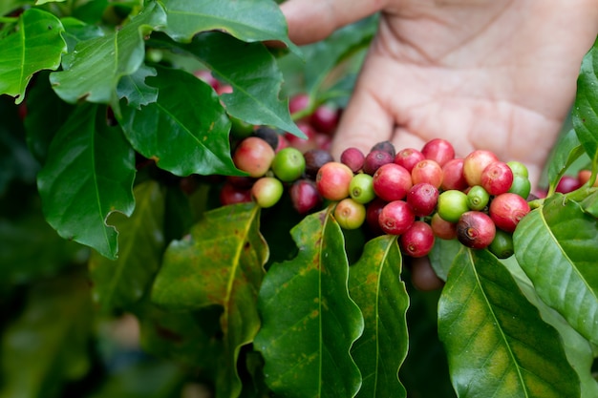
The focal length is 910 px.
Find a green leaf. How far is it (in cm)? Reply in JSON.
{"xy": [87, 180], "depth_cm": 34.5}
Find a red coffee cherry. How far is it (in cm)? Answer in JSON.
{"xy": [392, 181], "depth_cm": 34.2}
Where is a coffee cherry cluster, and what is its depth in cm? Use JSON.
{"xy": [428, 196], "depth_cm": 33.5}
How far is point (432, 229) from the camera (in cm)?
34.7
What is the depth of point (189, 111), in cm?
34.1
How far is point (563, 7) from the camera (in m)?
0.44
